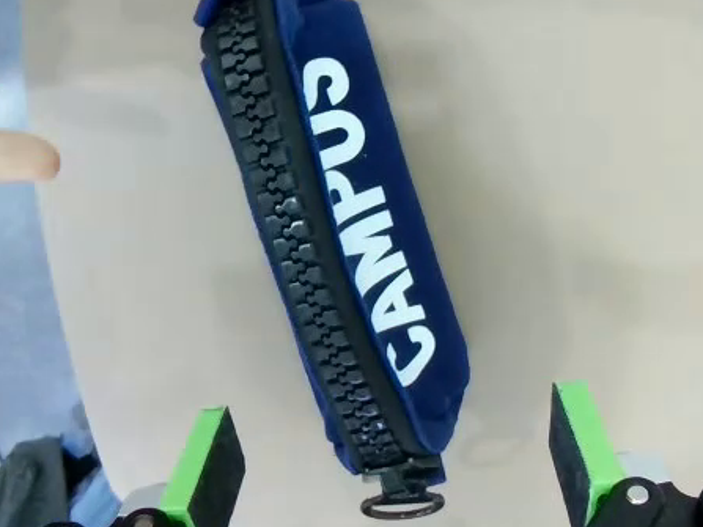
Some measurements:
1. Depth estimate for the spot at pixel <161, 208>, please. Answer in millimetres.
Roughly 288 millimetres from the viewpoint.
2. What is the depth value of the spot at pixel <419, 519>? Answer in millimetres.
336 millimetres or so.
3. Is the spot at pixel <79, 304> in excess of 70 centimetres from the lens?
no
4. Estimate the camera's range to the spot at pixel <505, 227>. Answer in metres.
Estimated at 0.268 metres.
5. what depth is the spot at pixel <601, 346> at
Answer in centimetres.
Approximately 28.2 centimetres.
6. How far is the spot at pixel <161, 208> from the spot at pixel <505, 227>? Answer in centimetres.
Roughly 17.6 centimetres.
